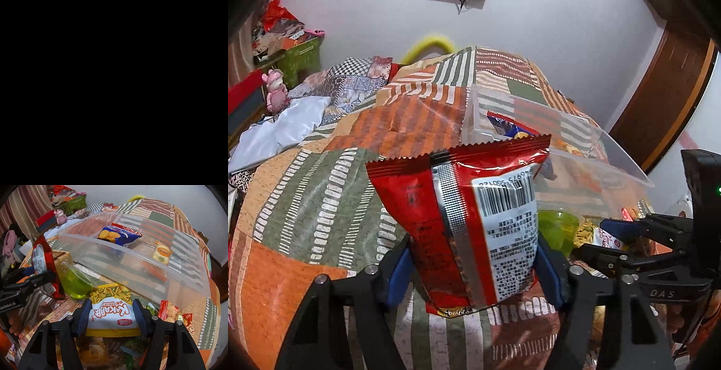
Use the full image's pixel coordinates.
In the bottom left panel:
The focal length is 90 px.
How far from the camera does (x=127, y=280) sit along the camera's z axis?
0.13 metres

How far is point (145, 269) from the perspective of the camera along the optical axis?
0.309 ft

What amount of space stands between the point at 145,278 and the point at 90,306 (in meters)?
0.08

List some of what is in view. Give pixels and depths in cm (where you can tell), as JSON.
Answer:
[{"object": "small orange-and-cream pack", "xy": [162, 253], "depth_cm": 15.3}, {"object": "green jelly cup", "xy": [75, 283], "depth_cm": 12.3}, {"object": "clear plastic bin", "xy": [142, 276]}, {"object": "yellow-and-white KAKAPO snack bag", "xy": [111, 307], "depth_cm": 10.8}, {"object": "blue cracker bag", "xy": [118, 236], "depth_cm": 15.4}]

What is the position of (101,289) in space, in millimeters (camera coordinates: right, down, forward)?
(-15, 15, 138)

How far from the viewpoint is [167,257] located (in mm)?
147

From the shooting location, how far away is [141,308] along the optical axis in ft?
0.29

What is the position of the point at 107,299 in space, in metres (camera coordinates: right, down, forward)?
(-0.005, 0.027, 0.119)

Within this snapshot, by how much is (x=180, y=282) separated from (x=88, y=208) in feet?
3.57

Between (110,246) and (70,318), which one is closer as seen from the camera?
(70,318)

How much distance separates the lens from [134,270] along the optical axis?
0.10 m

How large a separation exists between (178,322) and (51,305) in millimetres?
189

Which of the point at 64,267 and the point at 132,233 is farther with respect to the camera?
the point at 132,233

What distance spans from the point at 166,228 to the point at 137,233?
145 mm

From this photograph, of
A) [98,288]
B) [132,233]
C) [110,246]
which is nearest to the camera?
[110,246]

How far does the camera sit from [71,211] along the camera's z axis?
3.234ft

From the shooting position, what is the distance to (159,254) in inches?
5.94

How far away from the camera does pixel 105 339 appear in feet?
0.33
